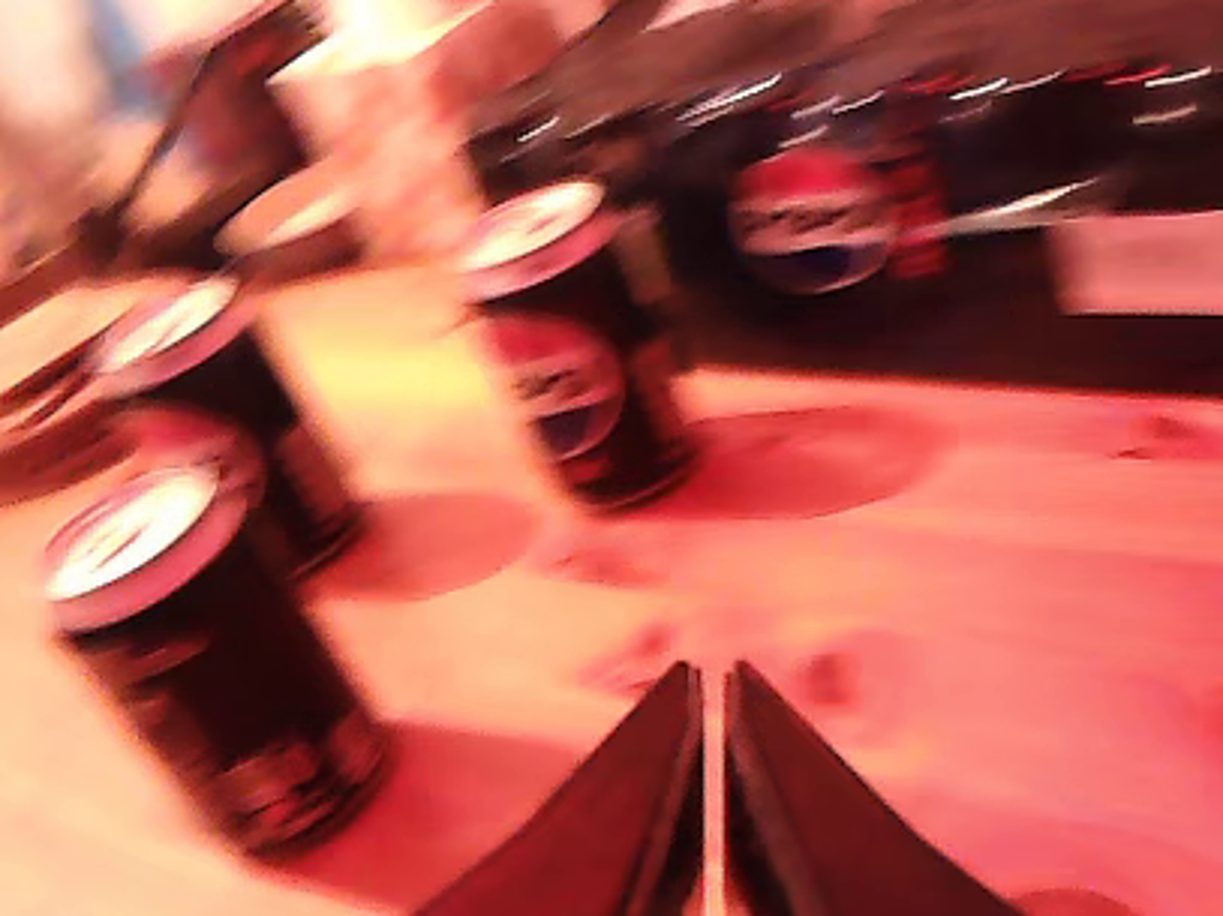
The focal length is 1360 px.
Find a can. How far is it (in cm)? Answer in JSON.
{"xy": [166, 584], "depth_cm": 37.9}
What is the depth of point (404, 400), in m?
0.675
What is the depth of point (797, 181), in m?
0.510
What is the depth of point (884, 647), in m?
0.422
